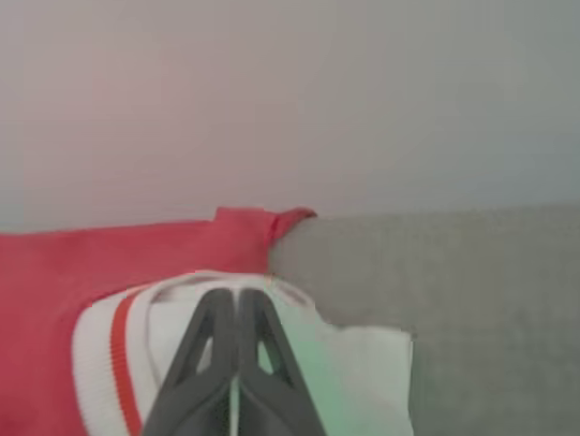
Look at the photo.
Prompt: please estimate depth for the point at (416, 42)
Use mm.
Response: 355 millimetres.

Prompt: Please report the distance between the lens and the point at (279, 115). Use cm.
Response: 40.0 centimetres.

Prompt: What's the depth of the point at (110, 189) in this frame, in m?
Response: 0.460 metres.

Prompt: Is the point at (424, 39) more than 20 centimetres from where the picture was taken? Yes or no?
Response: Yes.

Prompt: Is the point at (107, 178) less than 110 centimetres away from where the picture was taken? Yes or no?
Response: Yes.

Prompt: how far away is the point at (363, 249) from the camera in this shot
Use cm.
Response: 28.2 centimetres.

